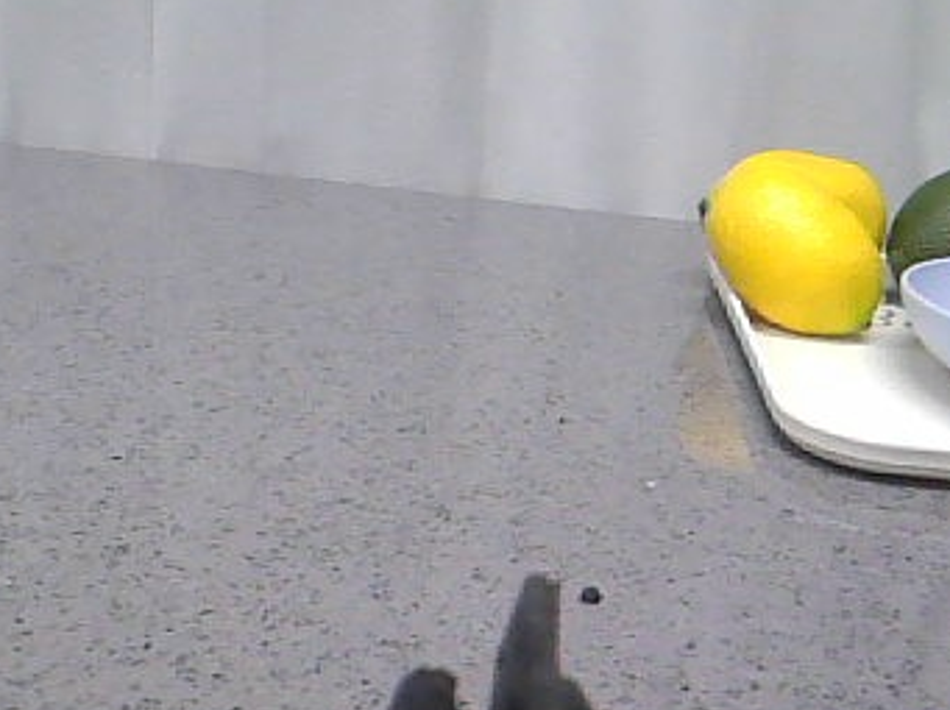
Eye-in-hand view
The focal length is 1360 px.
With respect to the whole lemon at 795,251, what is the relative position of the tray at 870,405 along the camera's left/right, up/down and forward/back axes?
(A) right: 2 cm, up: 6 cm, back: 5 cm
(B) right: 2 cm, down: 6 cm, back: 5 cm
B
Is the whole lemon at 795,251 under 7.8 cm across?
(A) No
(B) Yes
B
